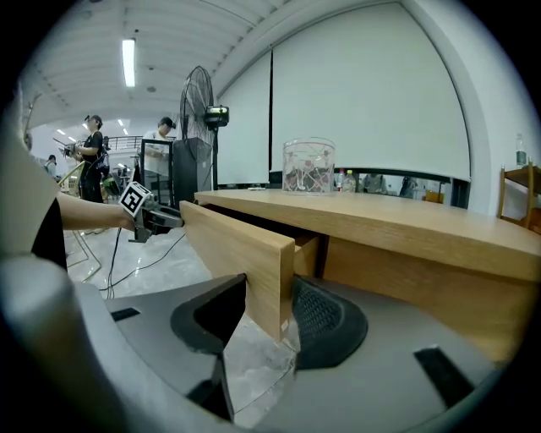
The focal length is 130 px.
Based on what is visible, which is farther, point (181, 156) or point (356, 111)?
point (181, 156)

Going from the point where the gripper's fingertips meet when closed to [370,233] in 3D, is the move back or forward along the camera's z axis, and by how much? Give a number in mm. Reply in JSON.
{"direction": "back", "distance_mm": 47}

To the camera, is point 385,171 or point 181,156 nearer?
point 385,171

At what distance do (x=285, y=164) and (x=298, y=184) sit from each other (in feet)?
0.142

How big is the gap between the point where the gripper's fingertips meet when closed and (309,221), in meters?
0.063

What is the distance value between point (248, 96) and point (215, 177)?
1499 millimetres

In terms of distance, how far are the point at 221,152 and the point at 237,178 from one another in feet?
2.515

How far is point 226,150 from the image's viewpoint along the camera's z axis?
80.17 inches

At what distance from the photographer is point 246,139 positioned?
1.609m

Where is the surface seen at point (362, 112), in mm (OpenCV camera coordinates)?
(661, -737, 660)

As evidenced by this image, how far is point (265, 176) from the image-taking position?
1467mm

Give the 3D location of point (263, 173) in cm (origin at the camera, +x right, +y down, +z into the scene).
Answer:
(-9.0, -48.6, 147.9)

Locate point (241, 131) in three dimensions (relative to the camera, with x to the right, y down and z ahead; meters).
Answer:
(-0.434, -1.224, 1.667)

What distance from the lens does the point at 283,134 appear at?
1186mm

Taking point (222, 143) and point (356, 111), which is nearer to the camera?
point (356, 111)

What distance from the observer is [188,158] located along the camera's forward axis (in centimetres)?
124.7

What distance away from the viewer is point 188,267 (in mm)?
663

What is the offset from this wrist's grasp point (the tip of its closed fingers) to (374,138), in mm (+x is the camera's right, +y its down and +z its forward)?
(715, -578, 552)

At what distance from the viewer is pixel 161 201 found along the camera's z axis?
1246 millimetres

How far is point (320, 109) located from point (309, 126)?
0.177 m

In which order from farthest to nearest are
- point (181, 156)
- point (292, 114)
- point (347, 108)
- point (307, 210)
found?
1. point (181, 156)
2. point (292, 114)
3. point (347, 108)
4. point (307, 210)

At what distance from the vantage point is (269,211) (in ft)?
0.361

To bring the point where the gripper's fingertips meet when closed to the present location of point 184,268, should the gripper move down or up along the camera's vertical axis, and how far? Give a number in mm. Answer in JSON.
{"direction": "down", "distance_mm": 271}

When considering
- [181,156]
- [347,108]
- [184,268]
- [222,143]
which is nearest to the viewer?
[184,268]

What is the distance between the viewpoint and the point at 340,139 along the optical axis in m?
0.828

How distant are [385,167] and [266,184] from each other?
118.3cm

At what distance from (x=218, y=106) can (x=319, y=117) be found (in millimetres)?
820
